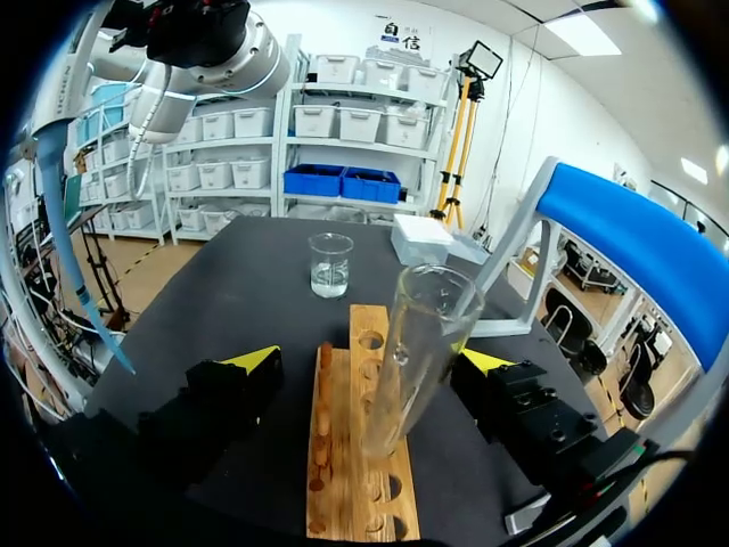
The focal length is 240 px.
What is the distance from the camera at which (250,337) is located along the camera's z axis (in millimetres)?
272

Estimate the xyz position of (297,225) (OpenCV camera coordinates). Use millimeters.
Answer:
(-184, -107, 596)

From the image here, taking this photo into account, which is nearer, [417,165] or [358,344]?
[358,344]

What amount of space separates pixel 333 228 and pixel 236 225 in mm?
262

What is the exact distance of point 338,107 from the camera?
4.332 feet

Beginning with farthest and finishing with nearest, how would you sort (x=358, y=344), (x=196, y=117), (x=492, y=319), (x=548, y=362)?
(x=196, y=117) > (x=492, y=319) > (x=548, y=362) > (x=358, y=344)

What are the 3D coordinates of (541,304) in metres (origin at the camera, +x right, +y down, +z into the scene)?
(1.572, 0.352, 1.761)

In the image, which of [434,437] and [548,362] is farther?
[548,362]

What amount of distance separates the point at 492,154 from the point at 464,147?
0.655m

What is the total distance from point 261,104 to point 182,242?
1.529 meters

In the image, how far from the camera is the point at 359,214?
2122mm

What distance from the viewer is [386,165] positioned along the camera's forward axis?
2.110 meters

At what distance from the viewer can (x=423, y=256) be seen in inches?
18.92

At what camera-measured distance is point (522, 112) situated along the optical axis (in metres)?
1.793

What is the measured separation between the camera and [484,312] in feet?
1.235

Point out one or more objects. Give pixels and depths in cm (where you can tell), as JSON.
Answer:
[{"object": "beaker", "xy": [332, 263]}, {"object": "clear test tube", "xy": [415, 332]}, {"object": "rack", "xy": [341, 478]}, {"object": "white tip box", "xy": [423, 238], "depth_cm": 46.0}]

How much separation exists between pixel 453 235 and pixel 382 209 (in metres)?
1.658

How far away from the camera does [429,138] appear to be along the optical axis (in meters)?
1.829
